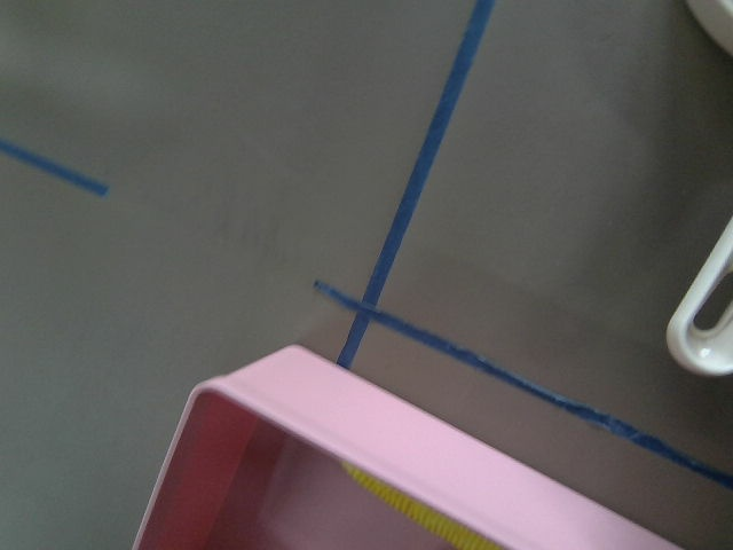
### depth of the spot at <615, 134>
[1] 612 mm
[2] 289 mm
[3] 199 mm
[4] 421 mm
2

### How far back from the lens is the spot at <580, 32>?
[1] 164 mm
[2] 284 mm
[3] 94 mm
2

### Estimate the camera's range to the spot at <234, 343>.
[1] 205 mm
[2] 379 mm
2

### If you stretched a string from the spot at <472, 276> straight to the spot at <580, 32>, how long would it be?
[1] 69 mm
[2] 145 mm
2

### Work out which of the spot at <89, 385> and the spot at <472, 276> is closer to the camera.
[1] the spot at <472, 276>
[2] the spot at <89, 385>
1

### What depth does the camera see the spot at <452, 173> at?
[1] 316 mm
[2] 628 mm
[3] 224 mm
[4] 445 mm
1

